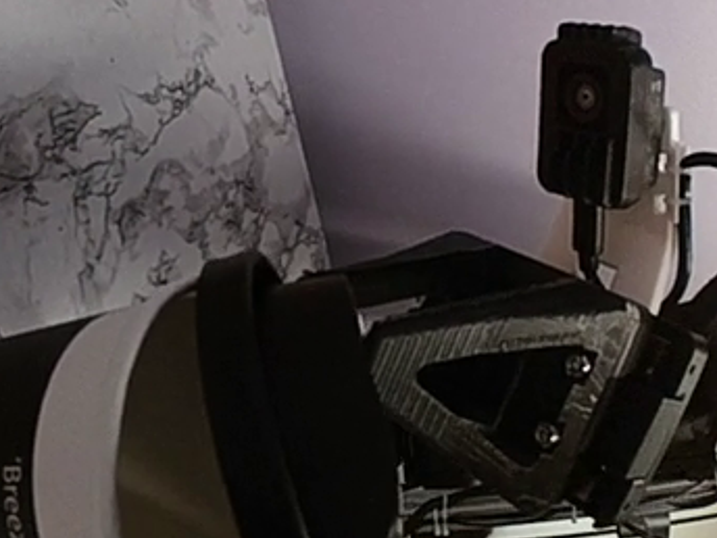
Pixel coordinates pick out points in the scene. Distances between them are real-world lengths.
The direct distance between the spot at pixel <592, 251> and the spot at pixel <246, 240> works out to 26.5cm.
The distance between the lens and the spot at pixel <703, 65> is 57.4cm.
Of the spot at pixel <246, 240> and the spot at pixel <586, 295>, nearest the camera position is the spot at pixel <586, 295>.
